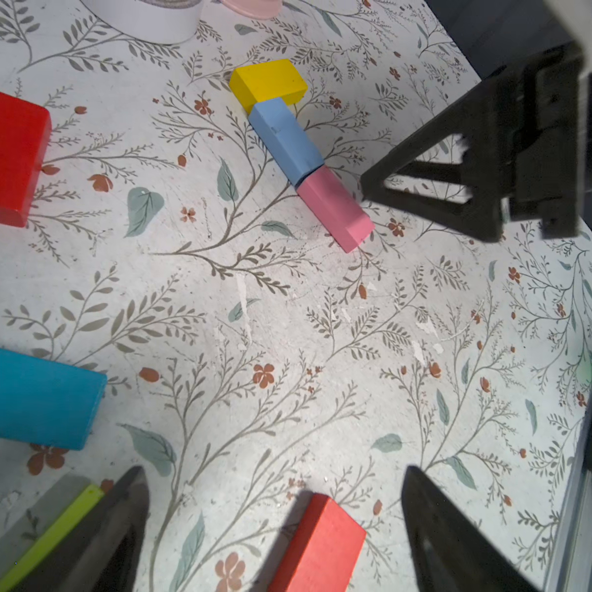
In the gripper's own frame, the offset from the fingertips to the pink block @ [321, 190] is 0.04 metres right, 0.04 metres up and 0.19 metres forward.
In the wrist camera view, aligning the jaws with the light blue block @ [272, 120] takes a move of 0.00 metres left and 0.09 metres up.
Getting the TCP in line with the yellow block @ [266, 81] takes 0.01 metres left and 0.11 metres up.
